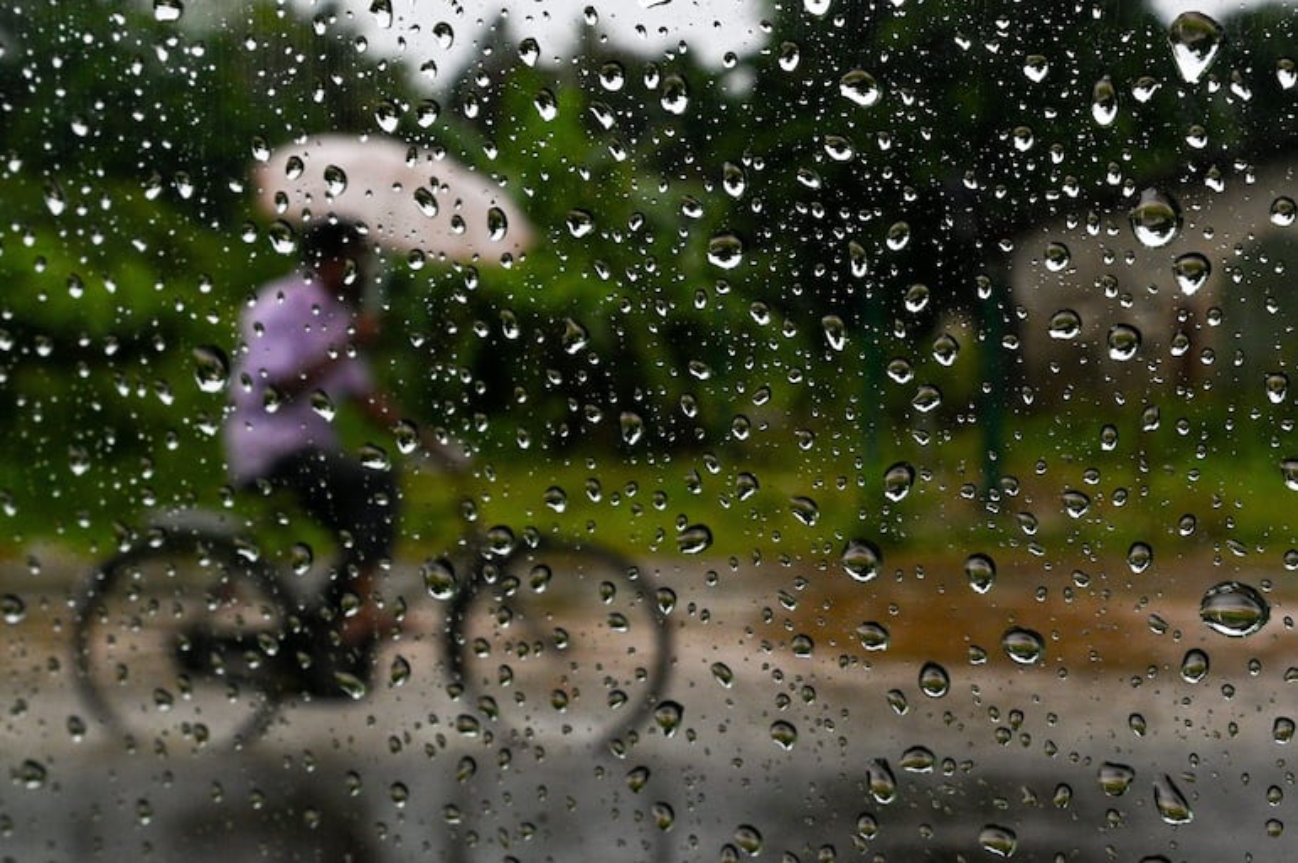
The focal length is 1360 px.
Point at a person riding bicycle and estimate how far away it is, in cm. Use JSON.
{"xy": [307, 442], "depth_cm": 414.4}
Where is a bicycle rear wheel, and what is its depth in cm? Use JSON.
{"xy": [181, 641], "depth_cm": 417.4}
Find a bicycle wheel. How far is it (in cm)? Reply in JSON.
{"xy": [560, 641], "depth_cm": 418.9}
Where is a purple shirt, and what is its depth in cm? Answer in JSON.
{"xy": [284, 358], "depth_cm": 411.5}
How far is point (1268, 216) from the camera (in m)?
4.019
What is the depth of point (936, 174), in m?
4.080
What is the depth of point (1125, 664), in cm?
413.4
